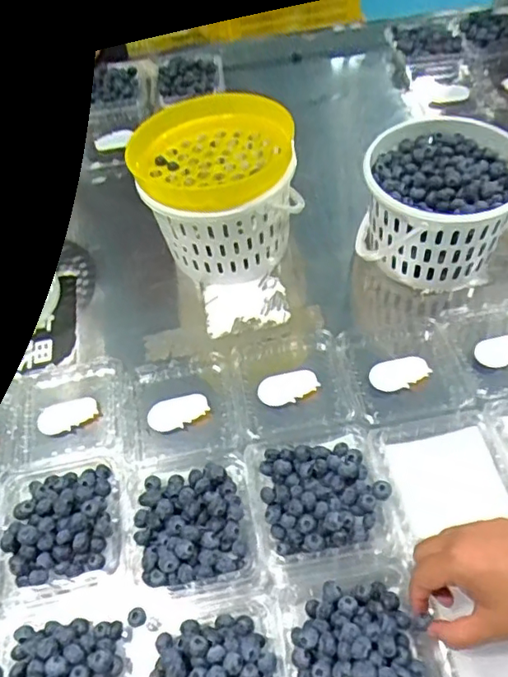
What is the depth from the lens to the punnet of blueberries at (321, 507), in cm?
52.0
